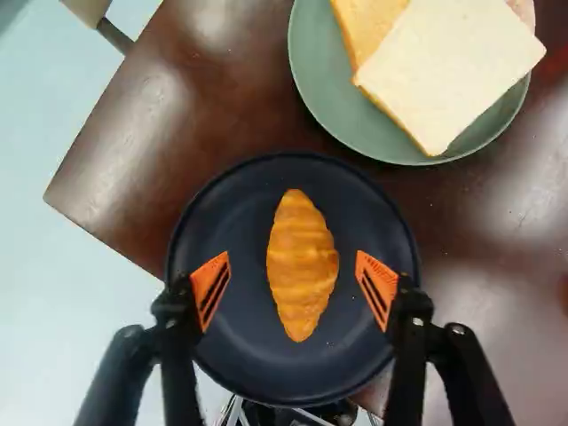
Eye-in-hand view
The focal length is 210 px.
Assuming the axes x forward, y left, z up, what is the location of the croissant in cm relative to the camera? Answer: [17.8, -0.8, -3.7]
